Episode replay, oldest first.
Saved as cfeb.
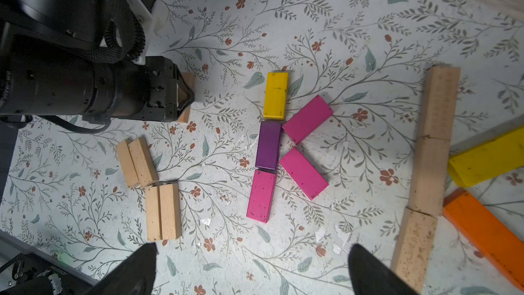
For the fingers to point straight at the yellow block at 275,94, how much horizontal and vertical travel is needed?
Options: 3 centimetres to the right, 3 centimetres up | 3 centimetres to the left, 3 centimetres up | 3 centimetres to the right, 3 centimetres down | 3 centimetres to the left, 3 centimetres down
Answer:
3 centimetres to the right, 3 centimetres up
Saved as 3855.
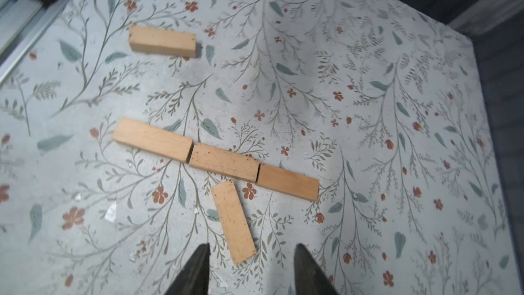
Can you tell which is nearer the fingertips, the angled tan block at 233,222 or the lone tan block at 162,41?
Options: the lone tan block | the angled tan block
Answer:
the angled tan block
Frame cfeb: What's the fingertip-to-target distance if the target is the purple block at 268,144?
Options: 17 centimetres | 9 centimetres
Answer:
17 centimetres
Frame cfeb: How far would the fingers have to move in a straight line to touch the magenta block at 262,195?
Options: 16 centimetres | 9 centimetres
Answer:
16 centimetres
